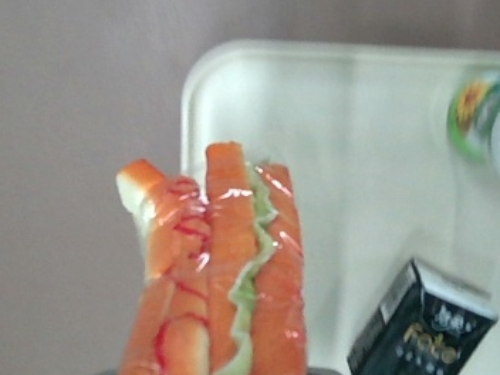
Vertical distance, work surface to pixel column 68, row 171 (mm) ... 0
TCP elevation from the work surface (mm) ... 159
